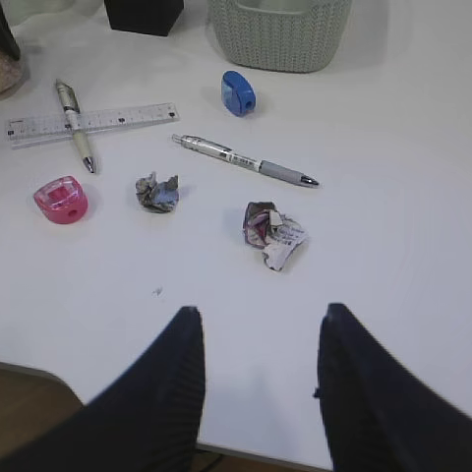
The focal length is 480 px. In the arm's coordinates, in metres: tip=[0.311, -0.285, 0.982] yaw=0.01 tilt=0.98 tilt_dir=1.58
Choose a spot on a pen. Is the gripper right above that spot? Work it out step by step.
Pen: pixel (199, 145)
Where the gripper would land: (254, 439)
Error right in the image ≈ -0.049 m
Error up in the image ≈ 0.259 m
Image right, in the arm's axes = (cos(yaw), sin(yaw)) = (cos(0.01), sin(0.01)) = (1.000, 0.010)
Image up, in the arm's axes = (-sin(yaw), cos(yaw)) = (-0.010, 1.000)
Move = error right × image right + error up × image up = -0.049 × (1.000, 0.010) + 0.259 × (-0.010, 1.000) = (-0.052, 0.259) m
Target = tip + move = (0.311, -0.285) + (-0.052, 0.259) = (0.259, -0.026) m
Distance to move = √((-0.052)² + 0.259²) = 0.264 m
Lined up (within 0.02 m)? 0.264 ≥ 0.02, so no
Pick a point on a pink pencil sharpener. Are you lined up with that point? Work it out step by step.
Pink pencil sharpener: pixel (61, 199)
Where the gripper would land: (254, 439)
Error right in the image ≈ -0.160 m
Error up in the image ≈ 0.190 m
Image right, in the arm's axes = (cos(yaw), sin(yaw)) = (cos(0.01), sin(0.01)) = (1.000, 0.010)
Image up, in the arm's axes = (-sin(yaw), cos(yaw)) = (-0.010, 1.000)
Move = error right × image right + error up × image up = -0.160 × (1.000, 0.010) + 0.190 × (-0.010, 1.000) = (-0.162, 0.188) m
Target = tip + move = (0.311, -0.285) + (-0.162, 0.188) = (0.149, -0.097) m
Distance to move = √((-0.162)² + 0.188²) = 0.248 m
Lined up (within 0.02 m)? 0.248 ≥ 0.02, so no
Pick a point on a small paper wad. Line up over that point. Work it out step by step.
Small paper wad: pixel (271, 231)
Where the gripper would land: (254, 439)
Error right in the image ≈ 0.017 m
Error up in the image ≈ 0.152 m
Image right, in the arm's axes = (cos(yaw), sin(yaw)) = (cos(0.01), sin(0.01)) = (1.000, 0.010)
Image up, in the arm's axes = (-sin(yaw), cos(yaw)) = (-0.010, 1.000)
Move = error right × image right + error up × image up = 0.017 × (1.000, 0.010) + 0.152 × (-0.010, 1.000) = (0.015, 0.152) m
Target = tip + move = (0.311, -0.285) + (0.015, 0.152) = (0.326, -0.133) m
Distance to move = √(0.015² + 0.152²) = 0.153 m
Lined up already (within 0.02 m)? 0.153 ≥ 0.02, so no
